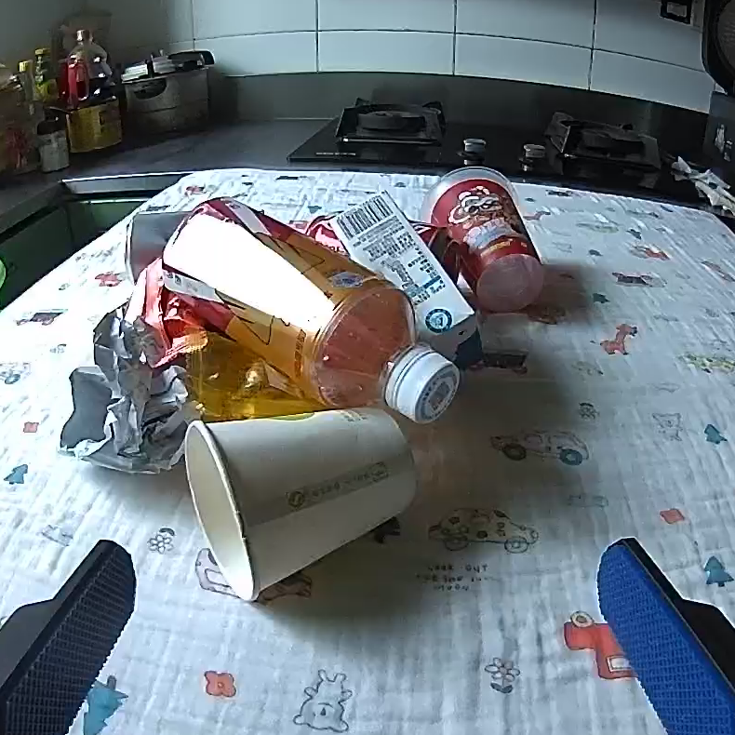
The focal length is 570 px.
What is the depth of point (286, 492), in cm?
21.1
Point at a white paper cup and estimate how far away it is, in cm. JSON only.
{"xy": [282, 491], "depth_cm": 21.1}
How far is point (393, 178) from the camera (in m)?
0.77
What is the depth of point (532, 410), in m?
0.34
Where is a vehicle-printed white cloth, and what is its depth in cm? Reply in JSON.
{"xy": [427, 718], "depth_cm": 18.7}
